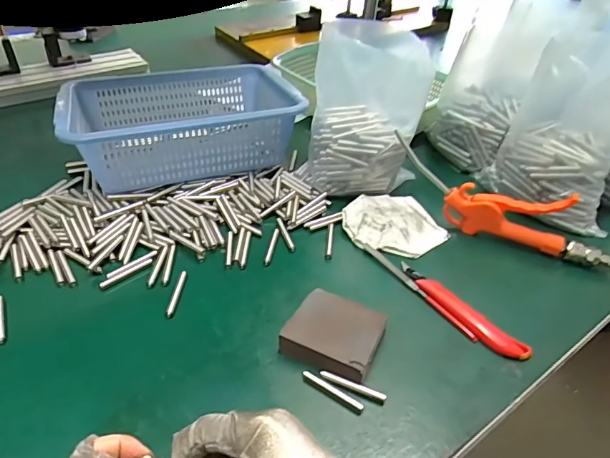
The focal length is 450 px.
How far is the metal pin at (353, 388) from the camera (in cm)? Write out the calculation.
Opposite edges: (319, 372), (386, 400)
Physical span ≈ 6.1 cm
Span in pixels = √((386 - 319)² + (400 - 372)²) = 73 px
Depth = focal length × physical span / span in pixels = 450 × 6.1 / 73 = 37.6 cm
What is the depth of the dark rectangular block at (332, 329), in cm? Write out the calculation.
Opposite edges: (285, 323), (373, 358)
Physical span ≈ 8.7 cm
Span in pixels = √((373 - 285)² + (358 - 323)²) = 95 px
Depth = focal length × physical span / span in pixels = 450 × 8.7 / 95 = 41.2 cm
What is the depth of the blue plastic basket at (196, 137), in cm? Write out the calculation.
Opposite edges: (53, 132), (307, 108)
Physical span ≈ 36.5 cm
Span in pixels = √((307 - 53)² + (132 - 108)²) = 255 px
Depth = focal length × physical span / span in pixels = 450 × 36.5 / 255 = 64.4 cm
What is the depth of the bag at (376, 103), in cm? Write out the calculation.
Opposite edges: (370, 20), (370, 192)
Physical span ≈ 21.3 cm
Span in pixels = 192 - 20 = 172 px
Depth = focal length × physical span / span in pixels = 450 × 21.3 / 172 = 55.7 cm
